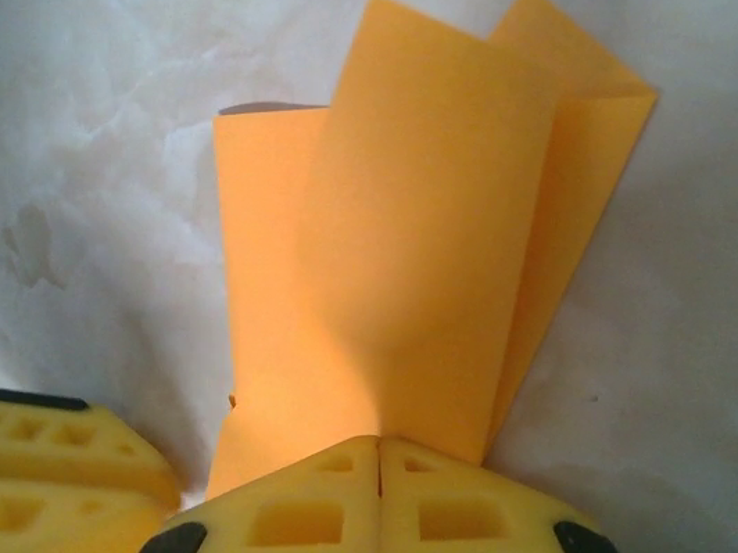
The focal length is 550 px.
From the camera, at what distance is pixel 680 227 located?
0.059 m

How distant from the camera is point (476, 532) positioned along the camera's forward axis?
73 millimetres

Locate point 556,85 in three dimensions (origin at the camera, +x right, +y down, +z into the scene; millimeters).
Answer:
(22, -22, 63)

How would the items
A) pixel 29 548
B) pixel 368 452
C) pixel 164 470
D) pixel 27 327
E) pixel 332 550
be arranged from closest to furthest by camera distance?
pixel 332 550
pixel 368 452
pixel 29 548
pixel 164 470
pixel 27 327

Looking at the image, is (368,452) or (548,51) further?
(368,452)

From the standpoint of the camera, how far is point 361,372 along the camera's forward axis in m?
0.090

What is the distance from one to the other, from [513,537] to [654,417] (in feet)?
0.072

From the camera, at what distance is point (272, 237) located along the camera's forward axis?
3.81 inches

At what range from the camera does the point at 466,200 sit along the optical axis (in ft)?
0.234

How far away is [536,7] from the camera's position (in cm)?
6.3

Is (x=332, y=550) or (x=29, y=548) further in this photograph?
(x=29, y=548)

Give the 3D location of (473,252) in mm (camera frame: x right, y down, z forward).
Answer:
(14, -3, 73)

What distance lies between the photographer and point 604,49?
6.0cm

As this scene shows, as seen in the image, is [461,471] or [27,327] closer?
[461,471]

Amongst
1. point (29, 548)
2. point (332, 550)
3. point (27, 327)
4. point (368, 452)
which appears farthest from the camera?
point (27, 327)

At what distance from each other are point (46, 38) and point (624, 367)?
0.510ft

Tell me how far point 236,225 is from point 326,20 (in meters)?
0.041

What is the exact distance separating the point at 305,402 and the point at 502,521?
0.045 metres

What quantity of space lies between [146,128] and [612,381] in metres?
0.105

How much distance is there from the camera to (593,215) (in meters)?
0.064

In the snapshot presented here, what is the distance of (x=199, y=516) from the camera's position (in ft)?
0.220

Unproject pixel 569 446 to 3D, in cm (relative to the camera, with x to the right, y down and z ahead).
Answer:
(2.7, 2.3, 7.3)
